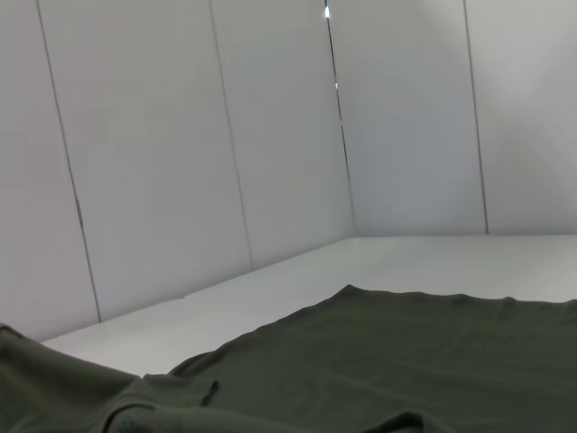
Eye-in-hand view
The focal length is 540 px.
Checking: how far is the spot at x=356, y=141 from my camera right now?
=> 146 cm
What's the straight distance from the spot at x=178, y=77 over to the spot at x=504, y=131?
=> 70 cm
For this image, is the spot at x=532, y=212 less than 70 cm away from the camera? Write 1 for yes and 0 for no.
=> 0
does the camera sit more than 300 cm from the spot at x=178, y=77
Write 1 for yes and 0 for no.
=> 0
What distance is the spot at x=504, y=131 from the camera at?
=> 118 cm
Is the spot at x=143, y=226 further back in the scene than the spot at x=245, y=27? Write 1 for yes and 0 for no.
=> 0
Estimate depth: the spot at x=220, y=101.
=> 122 cm
